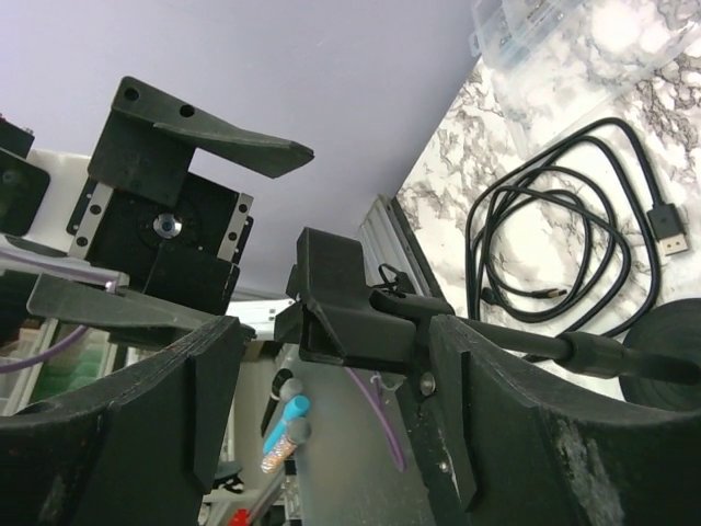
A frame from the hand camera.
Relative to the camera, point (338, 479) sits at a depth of 725 millimeters.
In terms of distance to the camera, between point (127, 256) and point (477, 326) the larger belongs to point (127, 256).
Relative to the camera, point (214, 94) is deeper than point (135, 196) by 373 millimeters.
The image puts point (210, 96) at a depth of 632 millimeters.
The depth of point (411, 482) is 557 millimeters.
